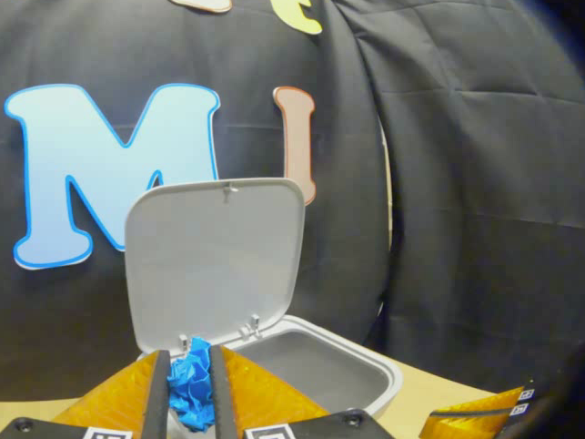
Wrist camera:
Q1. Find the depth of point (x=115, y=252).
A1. About 38.8 cm.

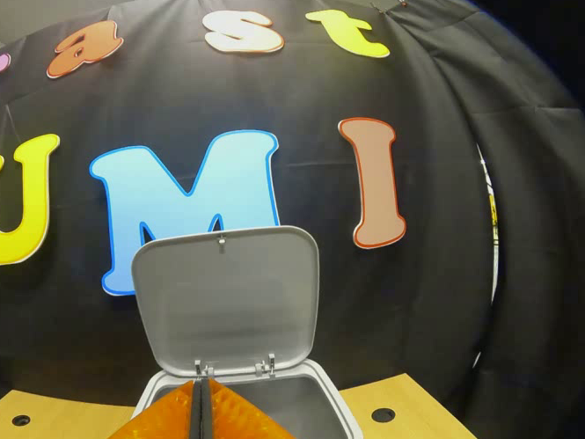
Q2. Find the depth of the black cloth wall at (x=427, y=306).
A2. About 65.6 cm.

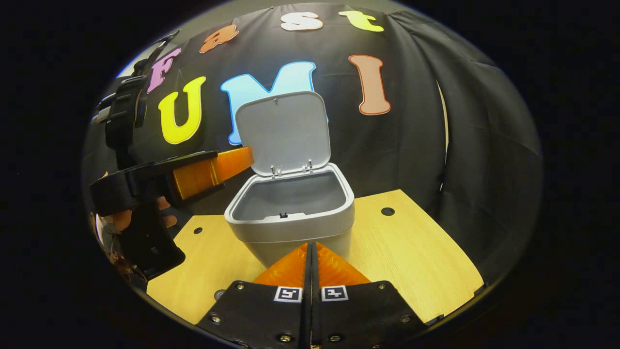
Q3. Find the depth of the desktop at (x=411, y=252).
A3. About 37.3 cm.

